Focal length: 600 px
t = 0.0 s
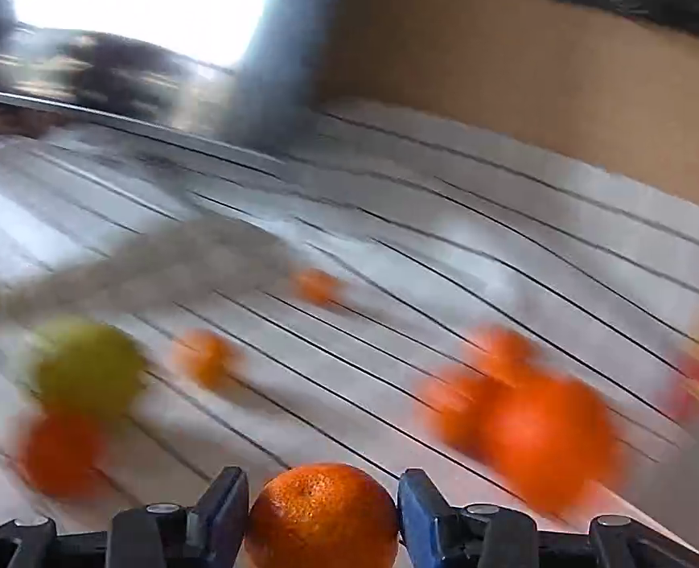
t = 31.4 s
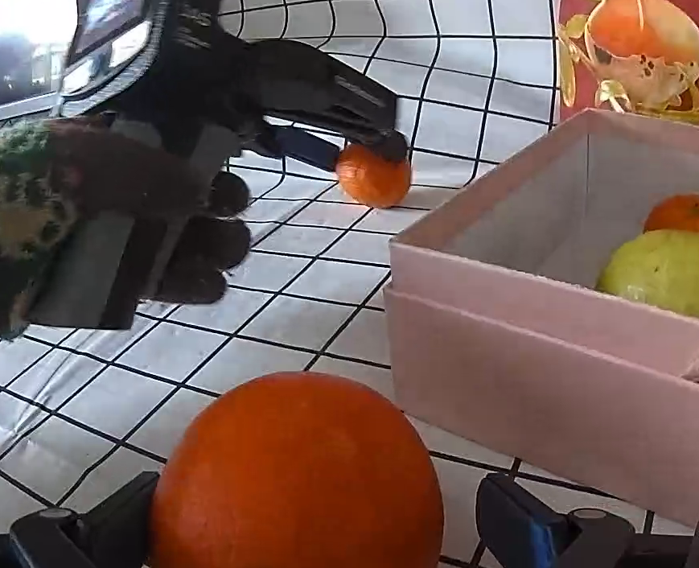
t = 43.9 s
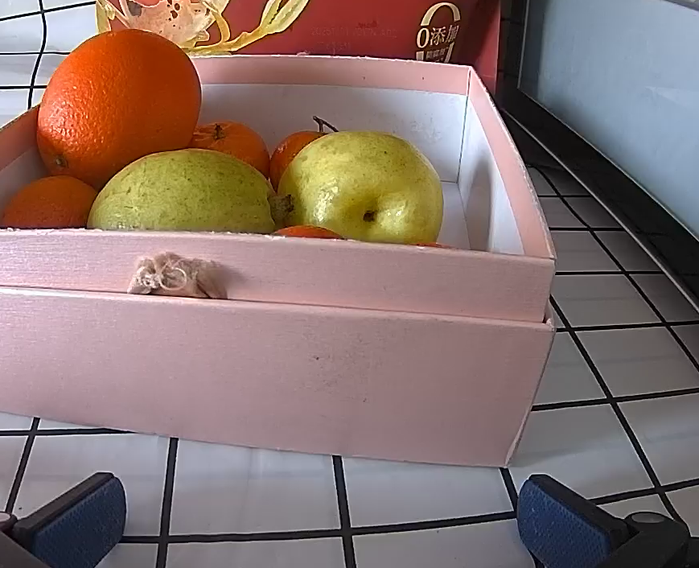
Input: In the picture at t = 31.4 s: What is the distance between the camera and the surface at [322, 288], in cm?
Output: 30.8
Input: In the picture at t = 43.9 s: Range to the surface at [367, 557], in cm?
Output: 13.9
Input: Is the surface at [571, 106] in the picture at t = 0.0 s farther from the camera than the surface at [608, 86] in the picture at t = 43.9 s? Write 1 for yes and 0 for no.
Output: 1
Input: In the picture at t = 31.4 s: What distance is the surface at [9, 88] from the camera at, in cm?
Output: 51.8
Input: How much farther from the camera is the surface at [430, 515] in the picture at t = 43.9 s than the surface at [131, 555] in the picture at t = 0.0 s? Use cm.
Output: 7.7
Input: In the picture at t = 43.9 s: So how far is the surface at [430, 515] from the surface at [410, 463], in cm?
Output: 1.8
